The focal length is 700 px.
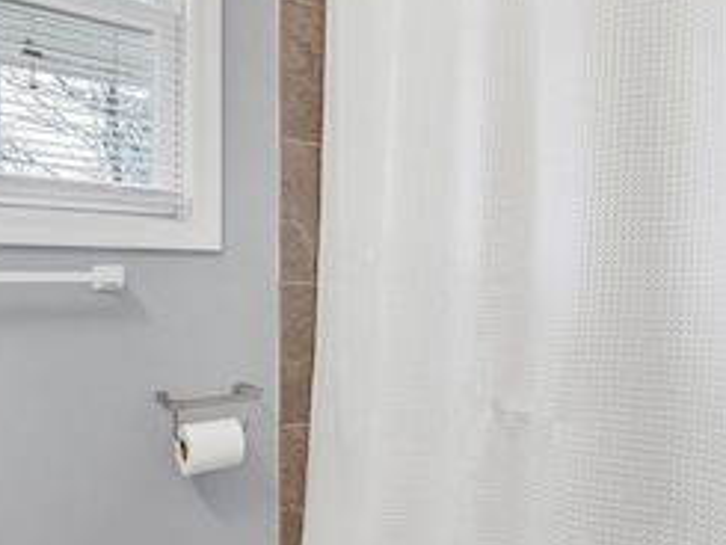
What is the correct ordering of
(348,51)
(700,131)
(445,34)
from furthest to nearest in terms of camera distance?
(348,51) → (445,34) → (700,131)

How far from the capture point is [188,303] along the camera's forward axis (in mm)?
1584

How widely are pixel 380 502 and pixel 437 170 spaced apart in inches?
24.4

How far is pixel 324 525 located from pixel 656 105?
3.78 ft

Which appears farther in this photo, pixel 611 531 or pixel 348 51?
pixel 348 51

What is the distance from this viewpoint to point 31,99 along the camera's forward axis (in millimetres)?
1482

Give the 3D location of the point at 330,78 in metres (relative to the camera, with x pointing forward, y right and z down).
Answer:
(1.66, -0.05, -0.44)

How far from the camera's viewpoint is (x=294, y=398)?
1.71 meters

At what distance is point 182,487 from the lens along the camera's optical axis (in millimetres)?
1576

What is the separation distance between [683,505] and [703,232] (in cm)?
34

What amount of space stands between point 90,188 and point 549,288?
0.97 metres

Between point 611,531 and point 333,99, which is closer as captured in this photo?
point 611,531

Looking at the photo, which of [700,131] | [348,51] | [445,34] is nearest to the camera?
[700,131]

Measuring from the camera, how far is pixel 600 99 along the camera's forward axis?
36.1 inches

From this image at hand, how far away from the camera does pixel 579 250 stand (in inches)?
36.8

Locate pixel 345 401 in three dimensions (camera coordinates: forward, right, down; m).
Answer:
(1.52, -0.02, 0.28)

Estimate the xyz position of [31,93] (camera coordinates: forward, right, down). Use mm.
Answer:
(1485, -602, -334)

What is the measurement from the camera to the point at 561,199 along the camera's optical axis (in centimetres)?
97

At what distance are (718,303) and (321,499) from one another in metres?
1.08

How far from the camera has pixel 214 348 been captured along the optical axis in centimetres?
161

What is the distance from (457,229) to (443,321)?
0.55ft

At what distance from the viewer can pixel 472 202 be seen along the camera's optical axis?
1.14m

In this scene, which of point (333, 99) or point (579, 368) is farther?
point (333, 99)
